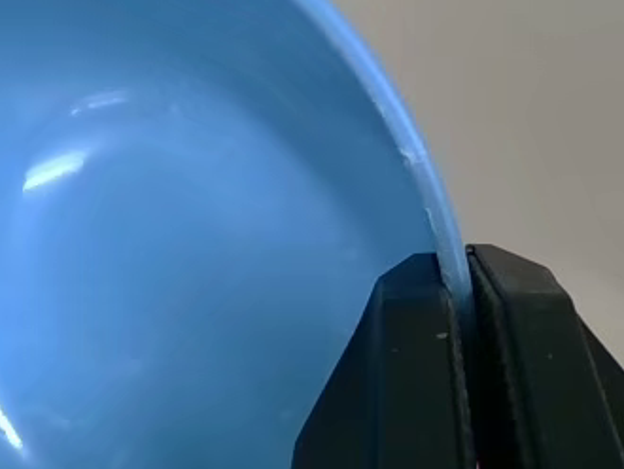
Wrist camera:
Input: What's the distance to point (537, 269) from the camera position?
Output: 8.2 centimeters.
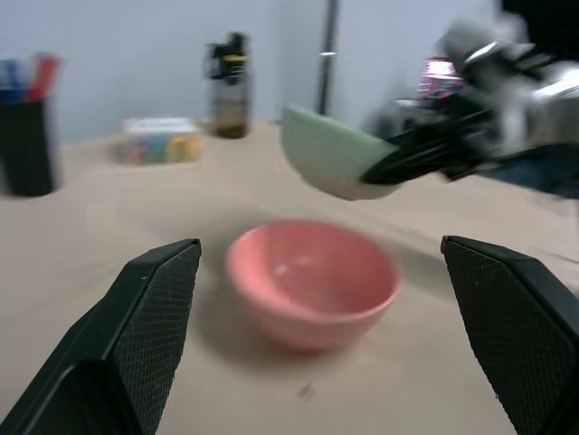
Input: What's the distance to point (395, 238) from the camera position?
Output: 42.9 centimeters.
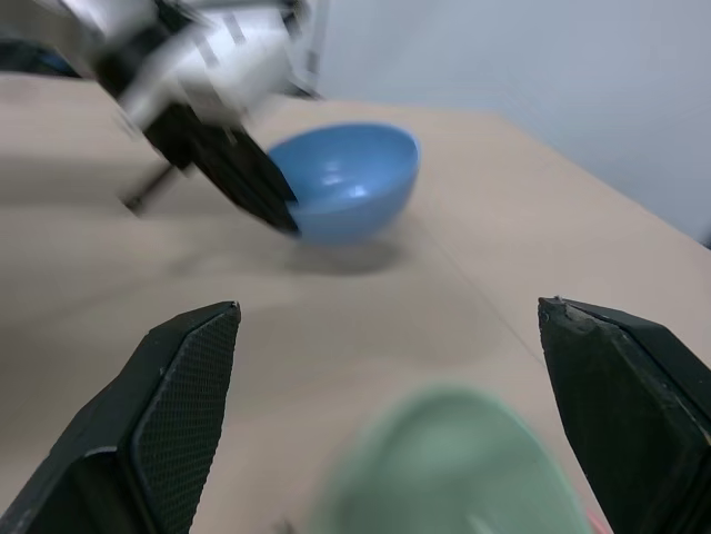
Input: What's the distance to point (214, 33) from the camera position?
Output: 21.0 centimeters.
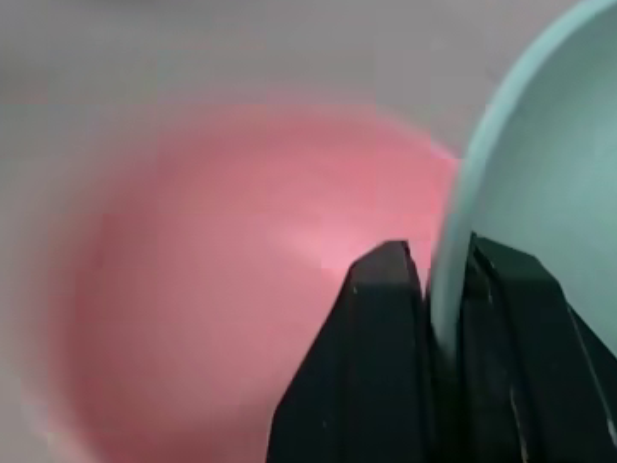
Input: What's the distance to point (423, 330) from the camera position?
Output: 7.0 centimeters.
